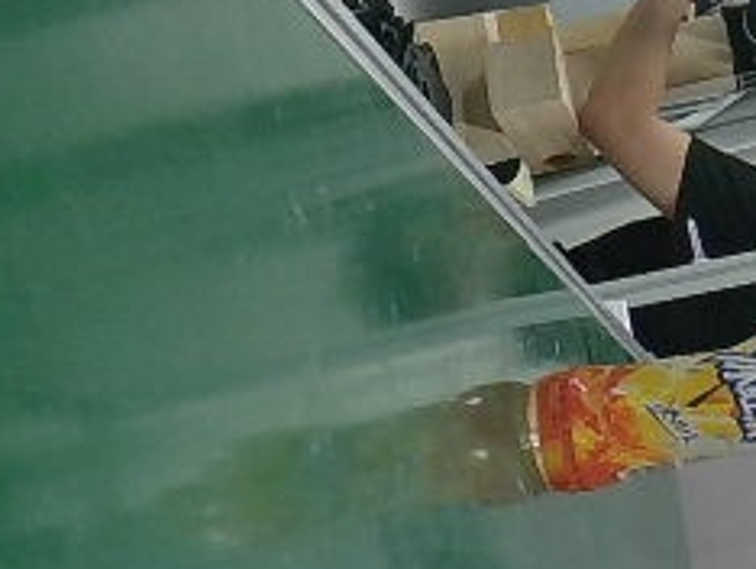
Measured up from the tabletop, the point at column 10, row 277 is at 0.0 cm.
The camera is 14.3 cm above the tabletop.
